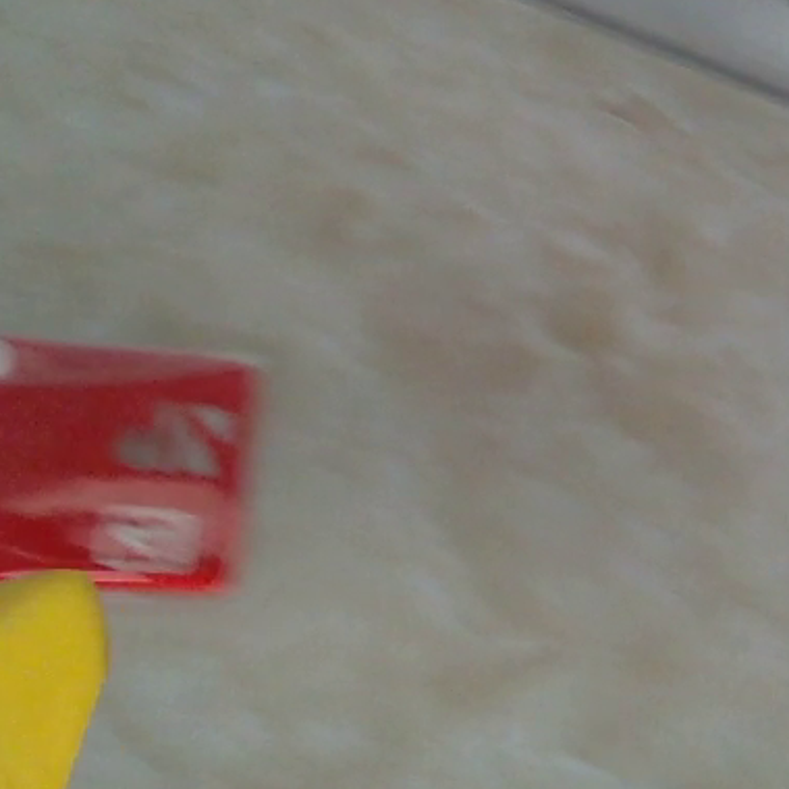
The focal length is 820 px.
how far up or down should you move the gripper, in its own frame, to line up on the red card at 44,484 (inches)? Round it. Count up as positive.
-3

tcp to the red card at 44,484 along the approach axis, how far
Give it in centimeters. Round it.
12

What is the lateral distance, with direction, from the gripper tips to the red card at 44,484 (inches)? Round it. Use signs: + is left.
5

